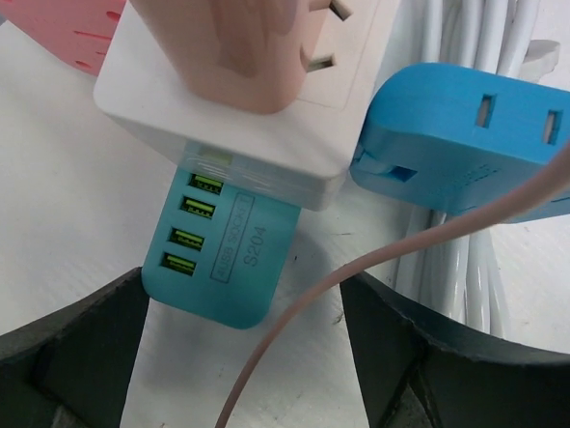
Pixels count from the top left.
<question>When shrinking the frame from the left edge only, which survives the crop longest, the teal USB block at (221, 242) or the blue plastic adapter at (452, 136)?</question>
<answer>the blue plastic adapter</answer>
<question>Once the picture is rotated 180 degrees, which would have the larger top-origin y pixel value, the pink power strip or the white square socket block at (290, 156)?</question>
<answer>the pink power strip</answer>
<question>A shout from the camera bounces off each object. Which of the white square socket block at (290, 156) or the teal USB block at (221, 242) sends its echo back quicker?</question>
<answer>the white square socket block</answer>
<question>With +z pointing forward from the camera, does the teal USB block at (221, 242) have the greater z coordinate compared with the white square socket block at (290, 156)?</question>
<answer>yes</answer>
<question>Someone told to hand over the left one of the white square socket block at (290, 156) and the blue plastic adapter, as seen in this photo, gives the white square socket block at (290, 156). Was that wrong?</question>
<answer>no</answer>
